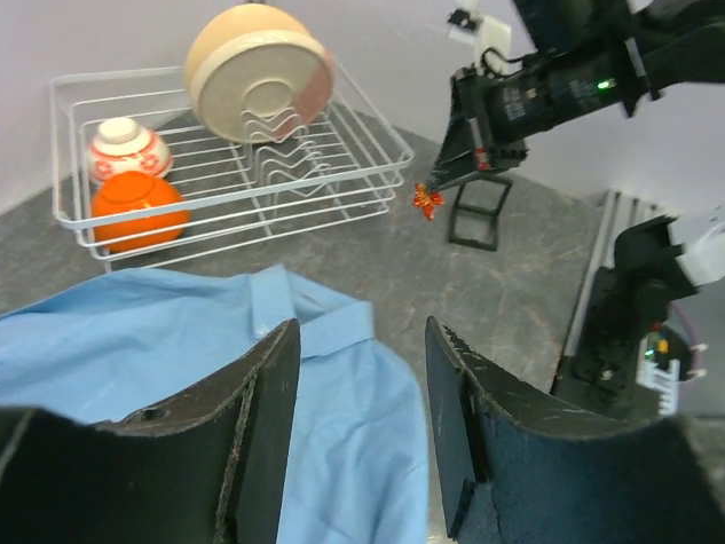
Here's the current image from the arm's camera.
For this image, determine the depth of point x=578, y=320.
Approx. 0.563 m.
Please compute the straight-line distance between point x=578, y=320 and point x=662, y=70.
Approx. 0.329 m.
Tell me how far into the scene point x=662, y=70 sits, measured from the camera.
Approx. 0.314 m.
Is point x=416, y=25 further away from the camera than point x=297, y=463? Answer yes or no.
Yes.
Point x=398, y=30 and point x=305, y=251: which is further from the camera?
Point x=398, y=30.
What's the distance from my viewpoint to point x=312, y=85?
Approx. 0.639 m.
